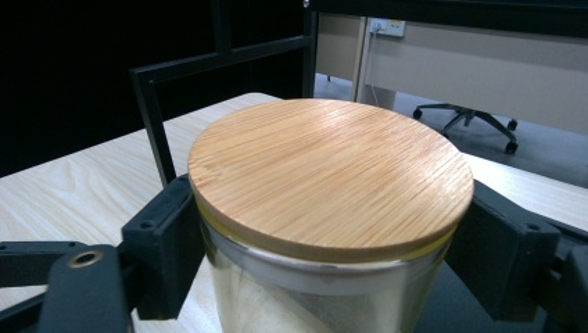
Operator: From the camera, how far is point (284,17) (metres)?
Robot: 1.39 m.
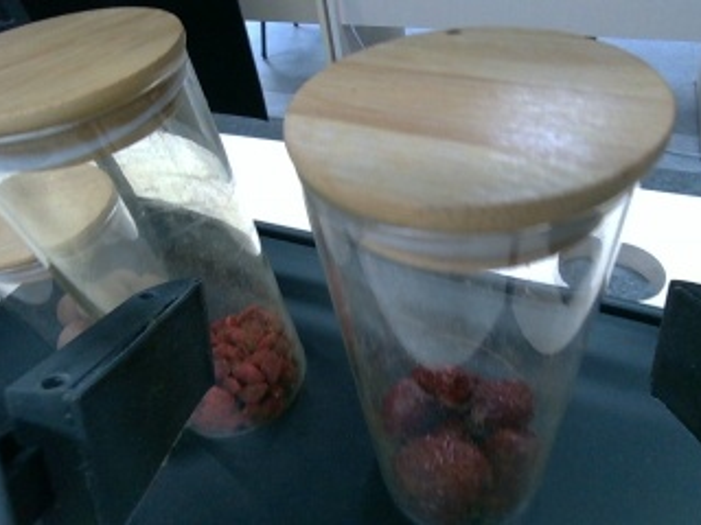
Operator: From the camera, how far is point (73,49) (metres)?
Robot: 0.13 m.
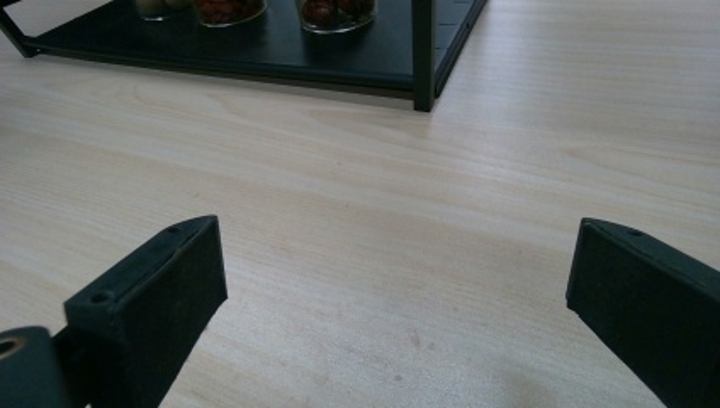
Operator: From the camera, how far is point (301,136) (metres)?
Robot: 0.21 m.
